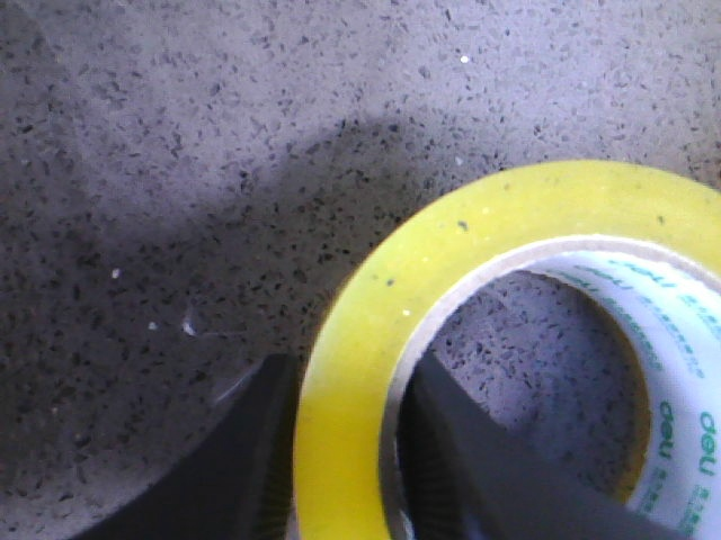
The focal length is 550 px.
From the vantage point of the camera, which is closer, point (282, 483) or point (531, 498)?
point (531, 498)

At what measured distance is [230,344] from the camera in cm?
14.2

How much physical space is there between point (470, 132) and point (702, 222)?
73mm

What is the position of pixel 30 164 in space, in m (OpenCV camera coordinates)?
(-0.084, -0.021, 0.142)

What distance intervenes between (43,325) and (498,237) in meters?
0.112

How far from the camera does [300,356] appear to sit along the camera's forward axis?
5.66 inches

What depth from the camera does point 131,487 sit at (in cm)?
13.5

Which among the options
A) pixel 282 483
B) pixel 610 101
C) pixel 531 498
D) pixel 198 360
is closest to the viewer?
pixel 531 498

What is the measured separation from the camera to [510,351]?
152 millimetres

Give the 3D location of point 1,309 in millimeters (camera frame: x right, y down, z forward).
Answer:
(-88, 16, 136)

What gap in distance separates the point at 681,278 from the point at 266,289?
94 millimetres

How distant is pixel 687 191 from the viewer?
0.097 m

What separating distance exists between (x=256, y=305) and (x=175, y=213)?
32 mm

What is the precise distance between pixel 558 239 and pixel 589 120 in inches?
3.31

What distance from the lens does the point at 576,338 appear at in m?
0.154

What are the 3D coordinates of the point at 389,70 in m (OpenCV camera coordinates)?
(0.008, -0.050, 0.159)

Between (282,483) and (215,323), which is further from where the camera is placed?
(215,323)

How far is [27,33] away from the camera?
0.474 ft

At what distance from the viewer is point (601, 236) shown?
0.095 meters

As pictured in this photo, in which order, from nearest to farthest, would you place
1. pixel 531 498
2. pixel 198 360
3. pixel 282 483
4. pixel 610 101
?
pixel 531 498 → pixel 282 483 → pixel 198 360 → pixel 610 101

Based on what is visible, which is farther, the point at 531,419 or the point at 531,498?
the point at 531,419

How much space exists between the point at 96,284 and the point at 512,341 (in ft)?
0.360

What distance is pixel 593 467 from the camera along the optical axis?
14.9 cm
